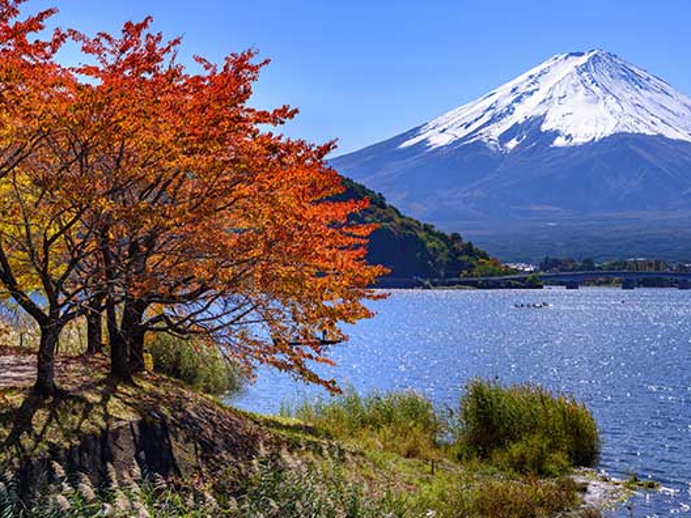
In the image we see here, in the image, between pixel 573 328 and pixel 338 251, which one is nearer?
pixel 338 251

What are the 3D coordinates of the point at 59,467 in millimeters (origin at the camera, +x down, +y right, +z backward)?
(2629, -3602, -11091)

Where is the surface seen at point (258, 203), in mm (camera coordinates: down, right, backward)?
(-975, -1525, -15441)

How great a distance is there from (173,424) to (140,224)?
3.44m

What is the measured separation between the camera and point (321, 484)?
13.2 m

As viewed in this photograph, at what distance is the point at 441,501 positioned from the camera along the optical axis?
15.2 meters

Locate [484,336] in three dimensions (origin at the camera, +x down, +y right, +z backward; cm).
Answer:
(623, 1115, -7053)

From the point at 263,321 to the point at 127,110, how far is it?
17.1 ft

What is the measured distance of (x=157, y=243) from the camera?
16.5 m

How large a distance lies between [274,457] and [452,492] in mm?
3280

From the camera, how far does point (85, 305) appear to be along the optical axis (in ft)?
47.2

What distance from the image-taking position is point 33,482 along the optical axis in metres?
11.8

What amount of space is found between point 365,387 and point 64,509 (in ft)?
97.2

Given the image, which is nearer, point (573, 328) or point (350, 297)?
point (350, 297)

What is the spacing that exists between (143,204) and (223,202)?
2262 millimetres

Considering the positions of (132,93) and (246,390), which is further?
(246,390)

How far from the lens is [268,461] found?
13.9m

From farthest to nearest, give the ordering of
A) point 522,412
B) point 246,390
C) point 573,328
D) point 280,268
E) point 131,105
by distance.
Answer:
point 573,328 → point 246,390 → point 522,412 → point 280,268 → point 131,105

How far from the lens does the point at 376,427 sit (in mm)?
21737

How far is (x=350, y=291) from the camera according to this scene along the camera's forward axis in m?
17.4

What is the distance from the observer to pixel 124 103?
13178mm

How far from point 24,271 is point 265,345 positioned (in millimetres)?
4600

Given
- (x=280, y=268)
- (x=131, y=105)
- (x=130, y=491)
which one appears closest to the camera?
(x=130, y=491)
